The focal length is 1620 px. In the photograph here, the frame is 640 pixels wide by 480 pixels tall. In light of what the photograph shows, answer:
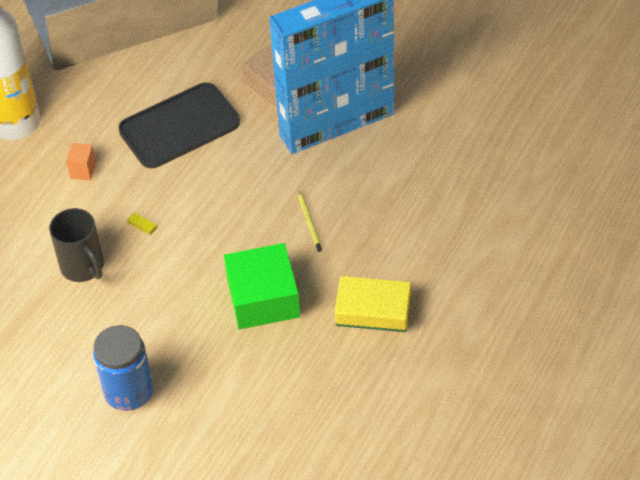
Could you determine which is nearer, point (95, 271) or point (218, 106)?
point (95, 271)

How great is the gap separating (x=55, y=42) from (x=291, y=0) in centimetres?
46.2

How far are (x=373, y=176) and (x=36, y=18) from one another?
731mm

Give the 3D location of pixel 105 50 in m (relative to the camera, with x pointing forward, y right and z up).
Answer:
(2.936, -0.390, 0.344)

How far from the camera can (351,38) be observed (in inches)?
103.95

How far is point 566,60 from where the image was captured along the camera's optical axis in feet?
9.525

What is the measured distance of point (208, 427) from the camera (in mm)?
2461

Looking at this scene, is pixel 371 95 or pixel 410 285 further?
pixel 371 95

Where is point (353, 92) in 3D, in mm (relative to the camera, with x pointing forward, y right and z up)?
(2743, 57, 250)

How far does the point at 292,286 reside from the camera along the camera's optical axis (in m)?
2.535

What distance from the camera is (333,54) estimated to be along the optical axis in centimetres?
264.9

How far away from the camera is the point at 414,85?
2.879m

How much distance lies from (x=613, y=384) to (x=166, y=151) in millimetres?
870

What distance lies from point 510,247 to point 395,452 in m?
0.430

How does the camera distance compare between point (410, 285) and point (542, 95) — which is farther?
point (542, 95)

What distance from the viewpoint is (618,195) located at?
106.64 inches

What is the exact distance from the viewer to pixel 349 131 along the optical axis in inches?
110.82
